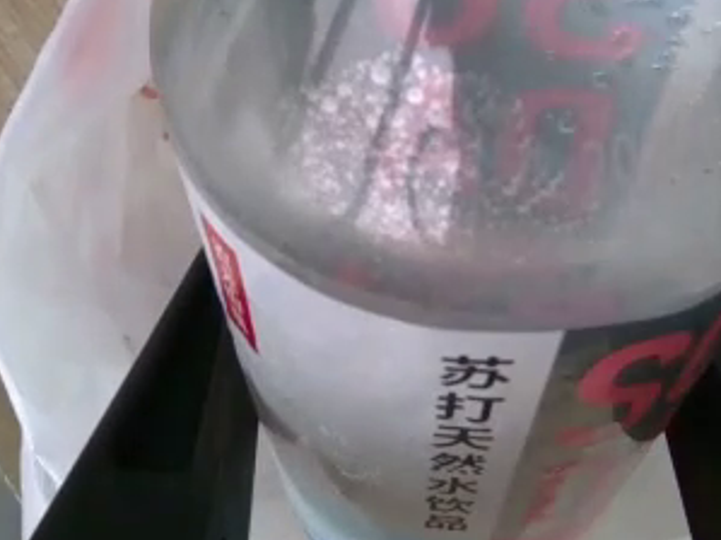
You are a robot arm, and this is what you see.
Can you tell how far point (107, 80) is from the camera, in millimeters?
The depth is 193 millimeters.
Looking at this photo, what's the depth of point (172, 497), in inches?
Estimated at 3.2 inches.
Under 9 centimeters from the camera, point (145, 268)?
No.
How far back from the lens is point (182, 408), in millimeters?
Its depth is about 92 millimeters.
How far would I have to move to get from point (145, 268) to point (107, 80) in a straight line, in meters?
My estimate is 0.047 meters.
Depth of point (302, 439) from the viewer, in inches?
Around 3.6 inches.
